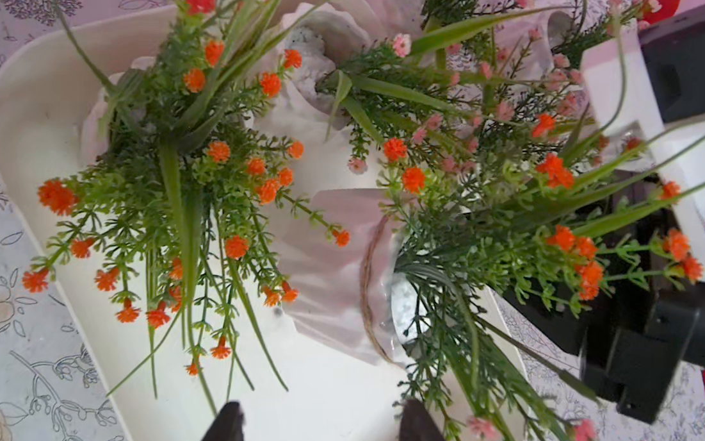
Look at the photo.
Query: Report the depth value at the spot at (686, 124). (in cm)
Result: The spot at (686, 124) has a depth from the camera of 16.2 cm.
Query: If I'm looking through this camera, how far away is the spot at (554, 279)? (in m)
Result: The estimated depth of the spot at (554, 279) from the camera is 0.160 m.
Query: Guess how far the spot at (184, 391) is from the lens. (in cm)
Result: Relative to the camera, the spot at (184, 391) sits at a depth of 28.7 cm.
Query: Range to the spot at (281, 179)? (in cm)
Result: The spot at (281, 179) is at a depth of 17.7 cm.
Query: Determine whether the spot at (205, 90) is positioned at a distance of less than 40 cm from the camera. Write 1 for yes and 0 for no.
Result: 1
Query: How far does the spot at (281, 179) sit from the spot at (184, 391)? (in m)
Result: As the crow flies, the spot at (184, 391) to the spot at (281, 179) is 0.181 m.
